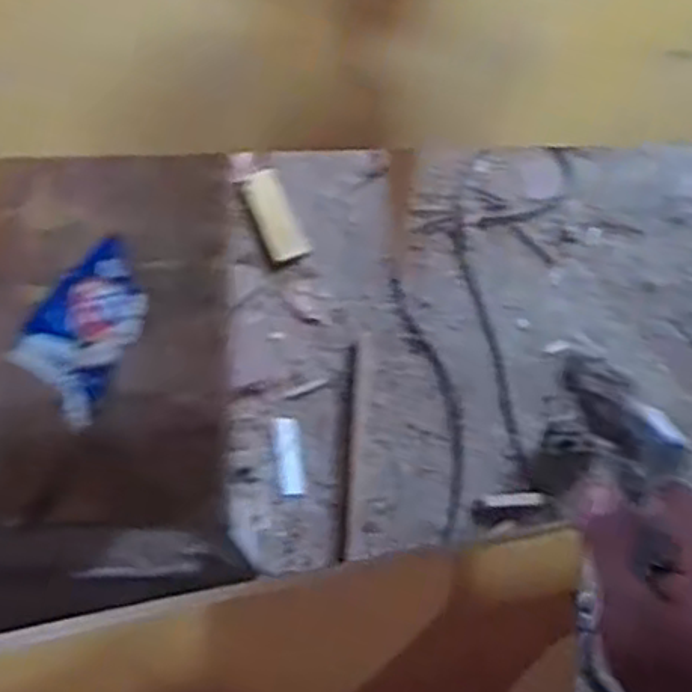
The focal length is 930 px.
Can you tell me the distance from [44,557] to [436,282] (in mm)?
905

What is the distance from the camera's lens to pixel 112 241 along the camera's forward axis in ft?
2.93

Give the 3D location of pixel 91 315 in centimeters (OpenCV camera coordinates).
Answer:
(-23.9, -2.8, 85.8)

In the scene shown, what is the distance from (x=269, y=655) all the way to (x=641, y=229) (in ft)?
5.25

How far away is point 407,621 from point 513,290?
140.8cm

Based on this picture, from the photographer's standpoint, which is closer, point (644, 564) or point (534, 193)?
point (644, 564)

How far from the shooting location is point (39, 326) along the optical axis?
34.01 inches

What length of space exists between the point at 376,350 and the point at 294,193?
376 mm

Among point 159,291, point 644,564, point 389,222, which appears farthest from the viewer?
point 389,222

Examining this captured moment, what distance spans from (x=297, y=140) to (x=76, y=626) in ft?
1.19

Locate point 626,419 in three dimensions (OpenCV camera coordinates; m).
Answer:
(0.123, 0.033, 0.418)

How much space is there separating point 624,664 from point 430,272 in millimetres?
1416

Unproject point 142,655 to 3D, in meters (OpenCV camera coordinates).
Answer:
(-0.110, 0.167, 0.497)

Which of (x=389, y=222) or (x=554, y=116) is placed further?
(x=389, y=222)

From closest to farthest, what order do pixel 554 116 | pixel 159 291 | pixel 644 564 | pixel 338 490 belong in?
pixel 644 564 < pixel 554 116 < pixel 159 291 < pixel 338 490

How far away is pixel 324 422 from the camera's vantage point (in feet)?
5.70

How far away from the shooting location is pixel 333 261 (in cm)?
189.5

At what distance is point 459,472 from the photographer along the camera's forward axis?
67.81 inches

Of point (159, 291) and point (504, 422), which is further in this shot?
point (504, 422)

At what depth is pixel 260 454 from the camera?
66.61 inches

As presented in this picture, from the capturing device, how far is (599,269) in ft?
6.31

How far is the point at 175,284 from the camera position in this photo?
0.87m

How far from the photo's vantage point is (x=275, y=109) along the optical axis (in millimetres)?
636
